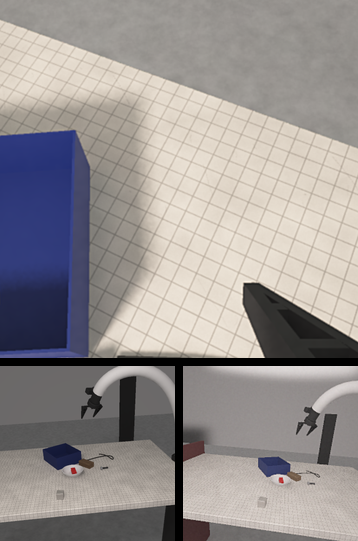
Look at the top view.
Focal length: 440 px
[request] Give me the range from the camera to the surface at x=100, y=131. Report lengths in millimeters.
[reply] Looks like 425 millimeters.
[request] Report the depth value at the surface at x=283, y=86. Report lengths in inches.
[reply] 60.1 inches or so.
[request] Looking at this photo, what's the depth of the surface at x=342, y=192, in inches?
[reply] I'd estimate 15.7 inches.
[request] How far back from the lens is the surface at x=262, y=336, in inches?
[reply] Looks like 4.0 inches.
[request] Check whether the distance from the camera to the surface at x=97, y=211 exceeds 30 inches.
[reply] nope
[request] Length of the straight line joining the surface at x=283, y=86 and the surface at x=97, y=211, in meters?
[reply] Around 1.263 meters.
